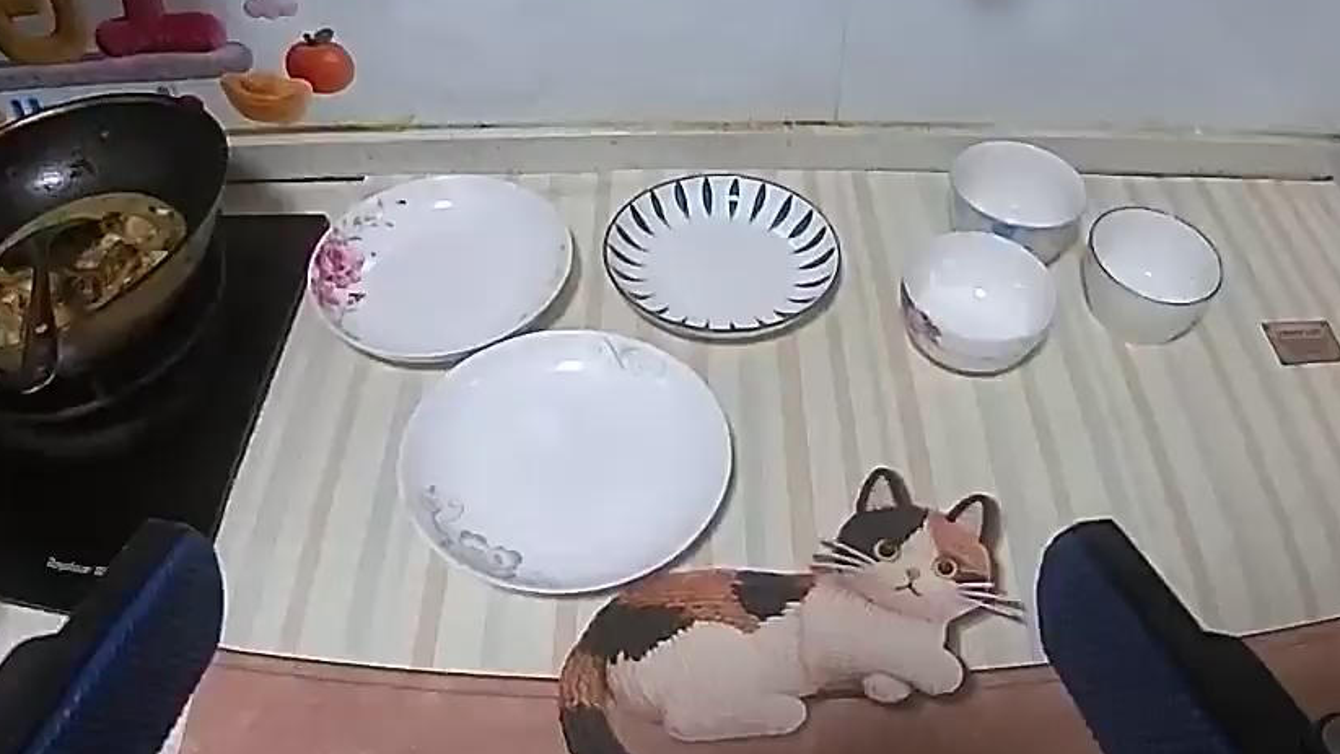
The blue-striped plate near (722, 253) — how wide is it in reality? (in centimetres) 18.8 centimetres, roughly.
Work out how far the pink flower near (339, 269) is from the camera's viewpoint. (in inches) Close to 30.7 inches.
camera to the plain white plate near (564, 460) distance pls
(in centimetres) Its depth is about 65.4 centimetres.
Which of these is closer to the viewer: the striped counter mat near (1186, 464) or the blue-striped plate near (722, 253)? The striped counter mat, by the look of it.
